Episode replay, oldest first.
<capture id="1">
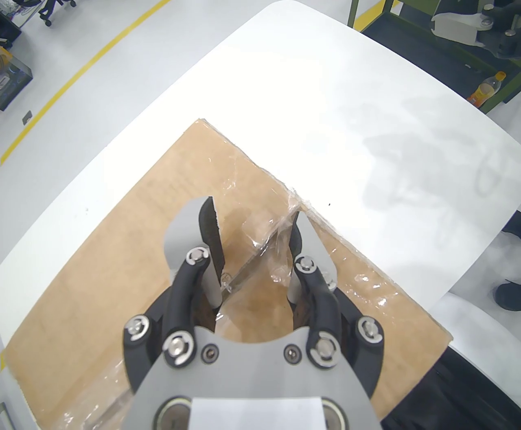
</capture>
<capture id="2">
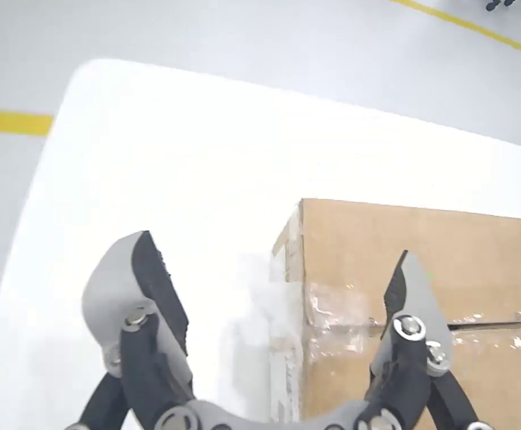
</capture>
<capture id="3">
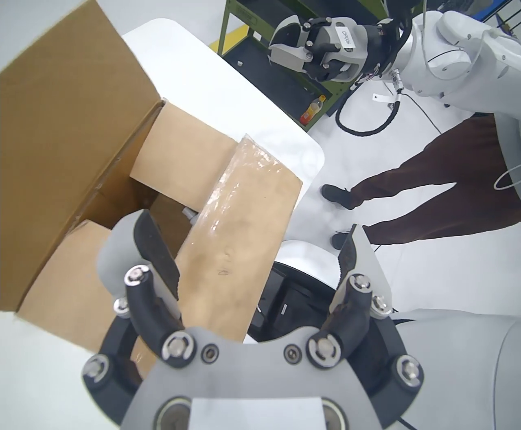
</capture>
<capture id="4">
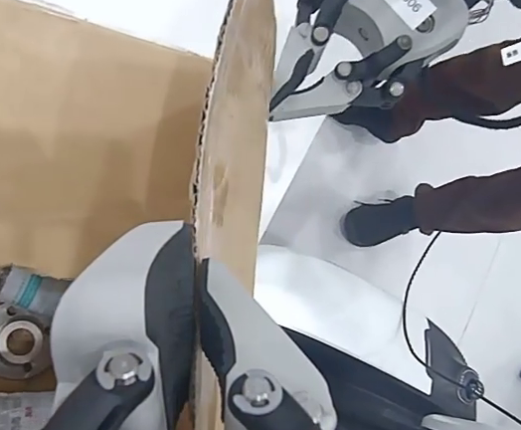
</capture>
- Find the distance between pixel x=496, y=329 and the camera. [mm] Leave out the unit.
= 1516
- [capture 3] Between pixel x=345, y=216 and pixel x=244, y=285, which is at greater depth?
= pixel x=345, y=216
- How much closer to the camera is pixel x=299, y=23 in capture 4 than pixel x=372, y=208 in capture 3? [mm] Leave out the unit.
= 1079
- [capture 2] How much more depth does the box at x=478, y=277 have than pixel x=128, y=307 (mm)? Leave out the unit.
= 163
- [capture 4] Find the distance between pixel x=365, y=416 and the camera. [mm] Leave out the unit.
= 769
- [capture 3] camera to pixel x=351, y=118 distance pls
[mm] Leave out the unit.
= 1447
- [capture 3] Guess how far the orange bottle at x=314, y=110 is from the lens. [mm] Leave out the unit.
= 1108
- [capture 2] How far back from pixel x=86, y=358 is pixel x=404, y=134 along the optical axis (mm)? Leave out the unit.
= 221
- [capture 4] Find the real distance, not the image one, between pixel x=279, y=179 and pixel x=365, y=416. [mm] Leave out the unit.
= 508
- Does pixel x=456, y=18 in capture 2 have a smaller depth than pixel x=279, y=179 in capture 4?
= No
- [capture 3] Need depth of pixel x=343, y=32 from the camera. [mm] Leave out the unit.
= 227
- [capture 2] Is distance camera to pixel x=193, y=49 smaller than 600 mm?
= No
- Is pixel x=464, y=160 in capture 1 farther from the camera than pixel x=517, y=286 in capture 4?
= No
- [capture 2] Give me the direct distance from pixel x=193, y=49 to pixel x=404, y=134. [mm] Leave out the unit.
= 1190
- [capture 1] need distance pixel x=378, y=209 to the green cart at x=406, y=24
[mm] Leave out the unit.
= 1296
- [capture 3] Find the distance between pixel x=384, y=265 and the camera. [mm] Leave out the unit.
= 1298
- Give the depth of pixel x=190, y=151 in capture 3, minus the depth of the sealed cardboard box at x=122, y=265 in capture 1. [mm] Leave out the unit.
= 118
